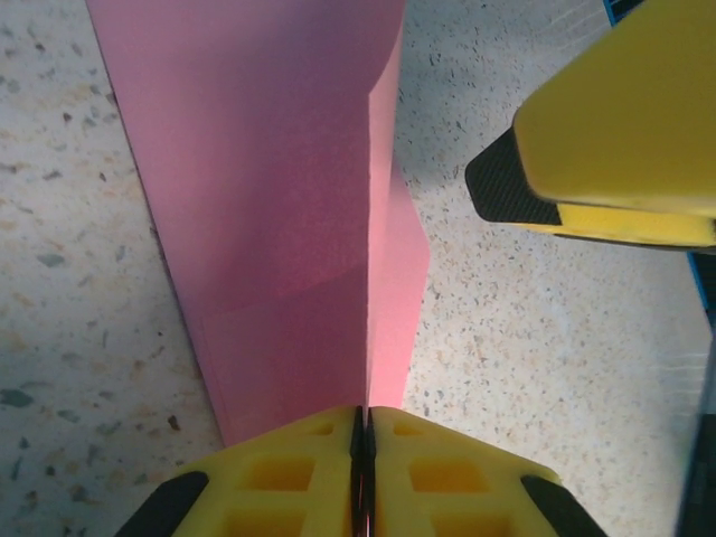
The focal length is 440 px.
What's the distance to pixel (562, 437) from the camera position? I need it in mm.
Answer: around 210 millimetres
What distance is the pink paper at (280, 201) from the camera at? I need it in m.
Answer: around 0.125 metres
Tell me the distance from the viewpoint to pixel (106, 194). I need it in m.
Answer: around 0.095 metres
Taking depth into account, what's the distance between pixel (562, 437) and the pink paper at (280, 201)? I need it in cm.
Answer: around 18.0 centimetres
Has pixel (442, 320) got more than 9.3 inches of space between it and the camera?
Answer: no
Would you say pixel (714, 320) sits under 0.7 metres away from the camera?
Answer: yes
